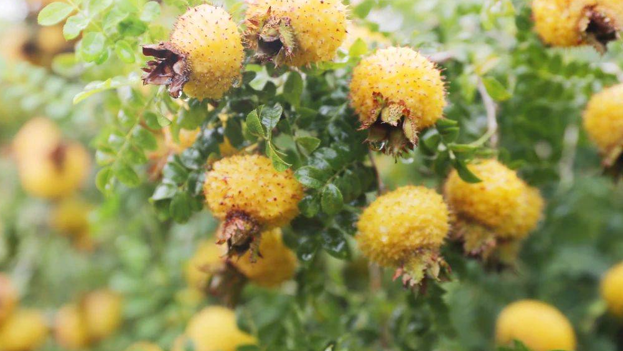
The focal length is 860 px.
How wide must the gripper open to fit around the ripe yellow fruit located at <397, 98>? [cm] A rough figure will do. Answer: Approximately 3cm
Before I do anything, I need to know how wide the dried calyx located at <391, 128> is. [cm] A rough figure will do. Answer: Approximately 2cm
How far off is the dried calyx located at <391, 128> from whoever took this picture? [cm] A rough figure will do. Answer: Approximately 31cm
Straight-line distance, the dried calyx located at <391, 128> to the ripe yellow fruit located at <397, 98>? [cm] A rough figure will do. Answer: Approximately 1cm
